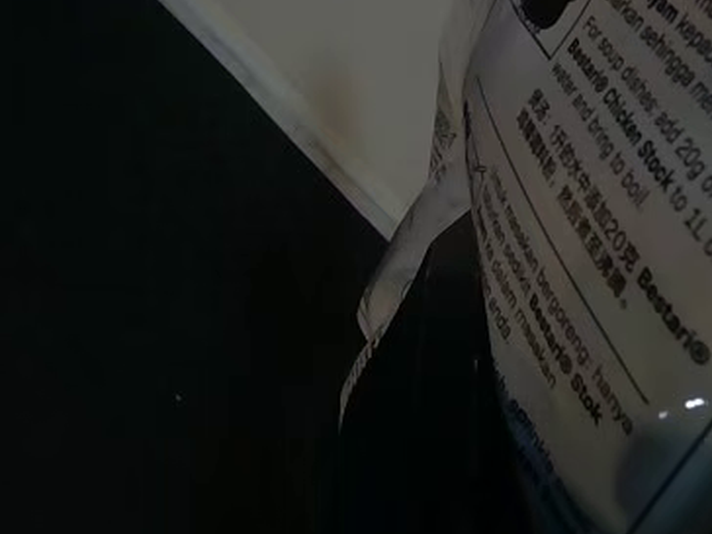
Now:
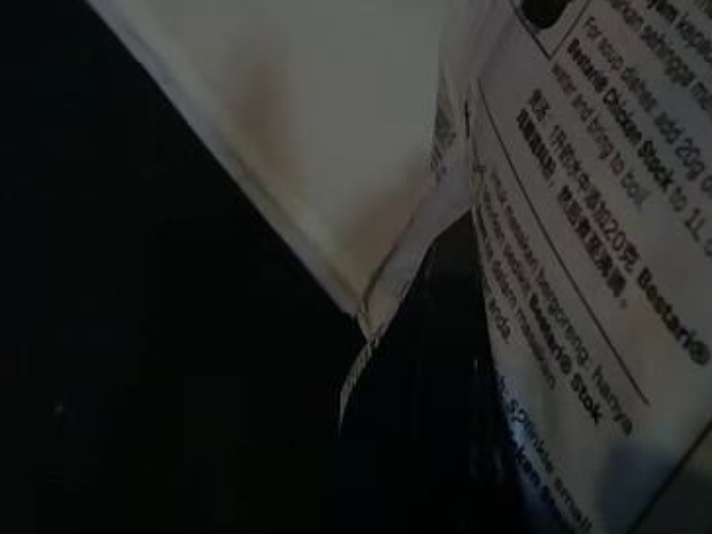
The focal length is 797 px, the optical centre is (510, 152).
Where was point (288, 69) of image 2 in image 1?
[360, 58]
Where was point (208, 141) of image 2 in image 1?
[291, 134]
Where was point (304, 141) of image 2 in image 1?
[380, 126]
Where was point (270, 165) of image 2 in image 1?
[351, 152]
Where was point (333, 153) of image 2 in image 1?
[409, 135]
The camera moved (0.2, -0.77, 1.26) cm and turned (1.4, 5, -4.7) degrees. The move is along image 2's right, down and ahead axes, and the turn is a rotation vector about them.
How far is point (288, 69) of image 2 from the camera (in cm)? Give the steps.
Same point in image 1: (360, 58)
Lens distortion: small
With the camera's turn undone = (360, 58) rotated by (-1.4, -5, 4.7) degrees = (295, 61)
Shift in y = 61 - 69 = -8 px, too small to triangulate
Depth ≈ 63.1 cm
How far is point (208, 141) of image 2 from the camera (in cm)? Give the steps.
Same point in image 1: (291, 134)
Lens distortion: small
With the camera's turn undone = (291, 134) rotated by (-1.4, -5, 4.7) degrees = (216, 132)
Shift in y = 132 - 141 = -9 px, too small to triangulate
Depth ≈ 62.9 cm
